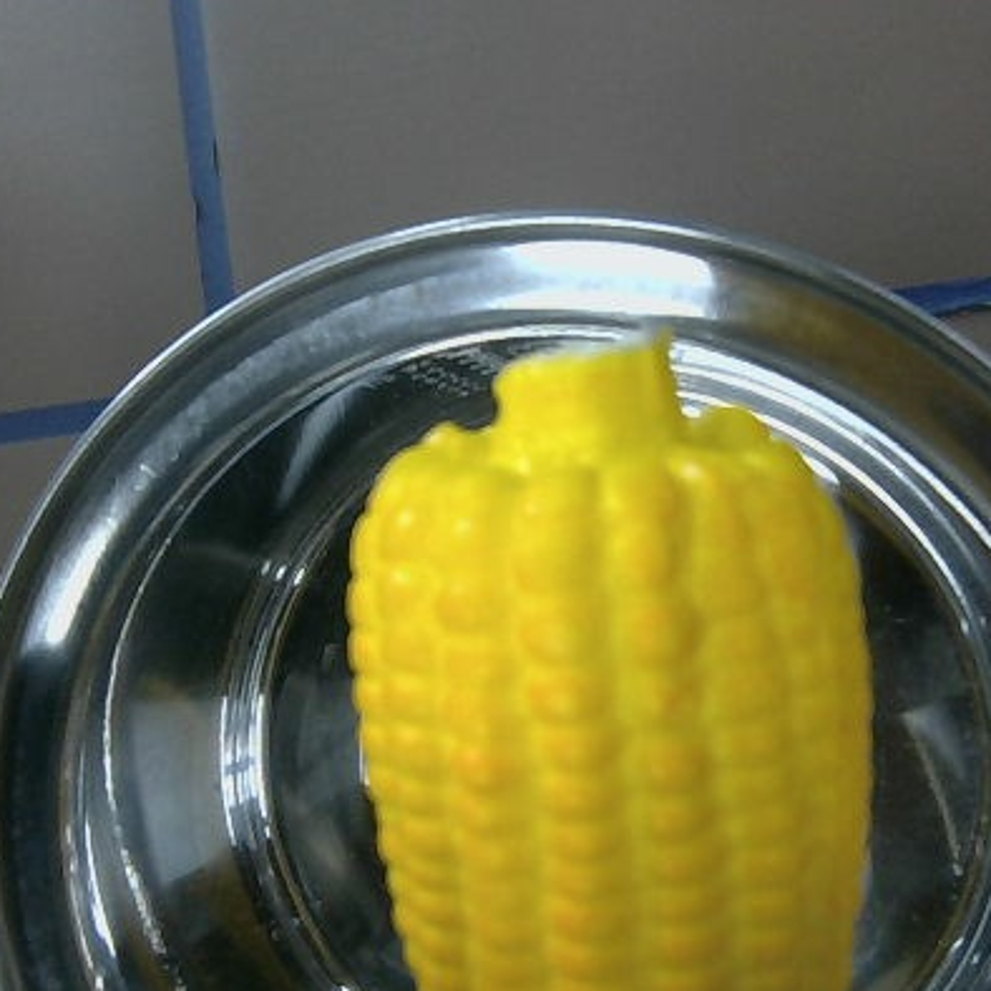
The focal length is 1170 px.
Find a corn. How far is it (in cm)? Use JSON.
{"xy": [612, 680], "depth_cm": 10.8}
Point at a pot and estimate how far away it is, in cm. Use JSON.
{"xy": [164, 876], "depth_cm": 26.9}
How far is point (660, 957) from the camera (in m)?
0.115
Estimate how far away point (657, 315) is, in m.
0.205
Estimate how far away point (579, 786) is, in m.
0.110
